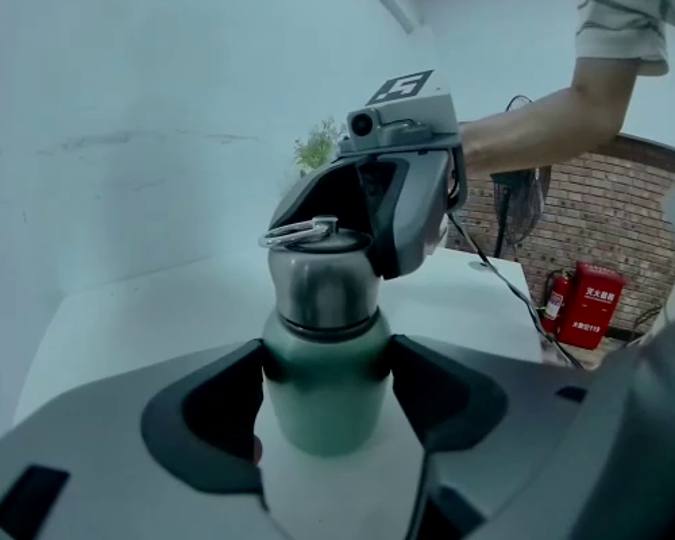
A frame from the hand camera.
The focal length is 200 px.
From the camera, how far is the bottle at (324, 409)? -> I'd estimate 85 mm.
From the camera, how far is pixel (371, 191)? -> I'd estimate 144 mm.
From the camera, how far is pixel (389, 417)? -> I'd estimate 148 mm.
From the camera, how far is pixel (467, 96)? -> I'd estimate 970 mm.
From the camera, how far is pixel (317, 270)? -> I'd estimate 68 mm.
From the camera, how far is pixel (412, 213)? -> I'd estimate 79 mm.
